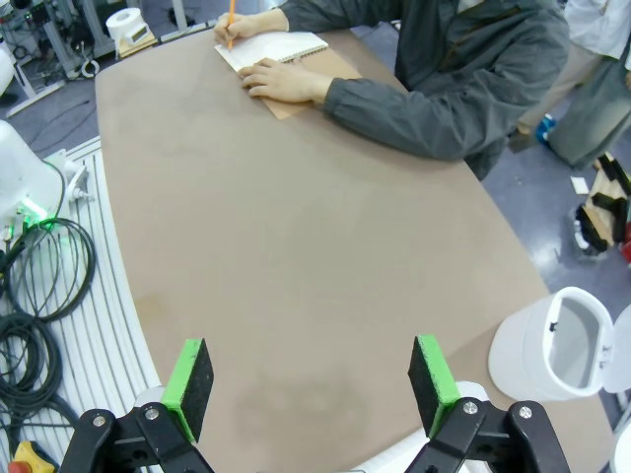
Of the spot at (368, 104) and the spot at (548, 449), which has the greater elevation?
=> The spot at (548, 449)
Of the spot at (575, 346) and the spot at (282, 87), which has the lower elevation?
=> The spot at (282, 87)
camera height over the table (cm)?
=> About 47.3 cm
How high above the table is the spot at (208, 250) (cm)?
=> About 0.0 cm
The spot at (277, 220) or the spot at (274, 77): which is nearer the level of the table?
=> The spot at (277, 220)
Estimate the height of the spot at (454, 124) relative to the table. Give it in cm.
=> About 8.3 cm
